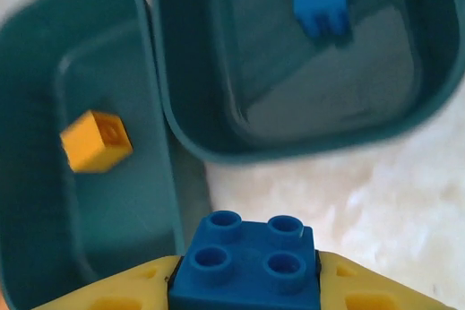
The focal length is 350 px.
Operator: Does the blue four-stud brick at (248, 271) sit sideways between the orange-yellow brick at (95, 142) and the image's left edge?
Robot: no
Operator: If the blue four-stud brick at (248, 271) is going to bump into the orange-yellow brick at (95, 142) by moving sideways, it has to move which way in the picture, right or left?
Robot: left
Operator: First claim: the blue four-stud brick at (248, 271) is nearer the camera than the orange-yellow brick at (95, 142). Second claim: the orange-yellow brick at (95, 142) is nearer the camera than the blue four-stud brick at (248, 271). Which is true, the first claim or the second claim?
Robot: the first claim
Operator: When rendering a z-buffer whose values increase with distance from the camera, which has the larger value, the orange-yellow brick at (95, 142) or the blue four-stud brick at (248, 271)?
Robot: the orange-yellow brick
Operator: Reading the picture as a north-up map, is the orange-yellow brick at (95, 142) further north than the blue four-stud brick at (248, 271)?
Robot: yes
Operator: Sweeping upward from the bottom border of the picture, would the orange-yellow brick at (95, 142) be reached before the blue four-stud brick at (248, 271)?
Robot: no
